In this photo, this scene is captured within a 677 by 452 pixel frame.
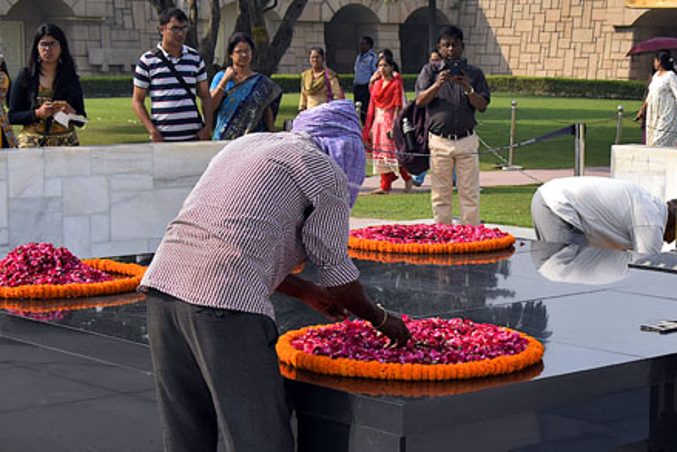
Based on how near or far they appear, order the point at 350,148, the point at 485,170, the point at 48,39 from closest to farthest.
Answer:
the point at 350,148 < the point at 48,39 < the point at 485,170

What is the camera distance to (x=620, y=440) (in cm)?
487

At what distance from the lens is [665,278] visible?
22.2 ft

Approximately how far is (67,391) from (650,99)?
8.76m

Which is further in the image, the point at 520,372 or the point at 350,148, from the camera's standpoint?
the point at 350,148

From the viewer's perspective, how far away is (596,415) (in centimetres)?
475

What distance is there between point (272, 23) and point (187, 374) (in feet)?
136

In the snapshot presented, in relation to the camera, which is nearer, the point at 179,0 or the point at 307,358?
the point at 307,358

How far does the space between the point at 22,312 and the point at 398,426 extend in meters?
2.27

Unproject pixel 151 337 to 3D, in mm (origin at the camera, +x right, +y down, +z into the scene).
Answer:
(-595, 356, 4397)

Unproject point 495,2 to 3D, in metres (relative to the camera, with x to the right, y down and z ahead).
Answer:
(5.63, -8.01, 48.54)

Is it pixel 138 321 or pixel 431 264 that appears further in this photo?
pixel 431 264

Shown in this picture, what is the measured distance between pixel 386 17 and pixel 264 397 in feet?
153

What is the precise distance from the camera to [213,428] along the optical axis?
4.47 m

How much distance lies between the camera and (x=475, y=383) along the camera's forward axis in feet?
14.5

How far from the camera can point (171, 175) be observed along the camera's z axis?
10869mm

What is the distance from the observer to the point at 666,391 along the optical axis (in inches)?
197

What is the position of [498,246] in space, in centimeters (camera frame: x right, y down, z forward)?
(92, 11, 772)

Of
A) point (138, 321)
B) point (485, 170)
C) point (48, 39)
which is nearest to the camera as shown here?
point (138, 321)

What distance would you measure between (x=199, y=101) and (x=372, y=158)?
24.4ft

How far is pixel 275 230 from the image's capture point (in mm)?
4248

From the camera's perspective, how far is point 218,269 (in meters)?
4.17

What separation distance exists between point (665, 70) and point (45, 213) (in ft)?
19.9
